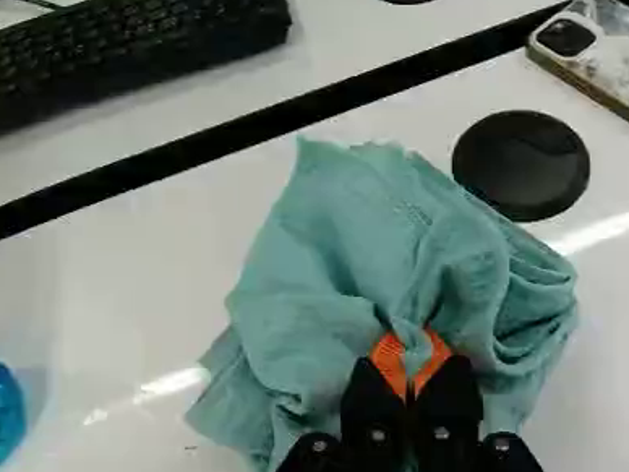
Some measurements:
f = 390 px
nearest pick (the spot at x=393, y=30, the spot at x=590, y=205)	The spot at x=590, y=205
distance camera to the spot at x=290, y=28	0.361 m
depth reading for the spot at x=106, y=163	0.343 m
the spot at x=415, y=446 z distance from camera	0.114 m
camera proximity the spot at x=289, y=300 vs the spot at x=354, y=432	The spot at x=354, y=432
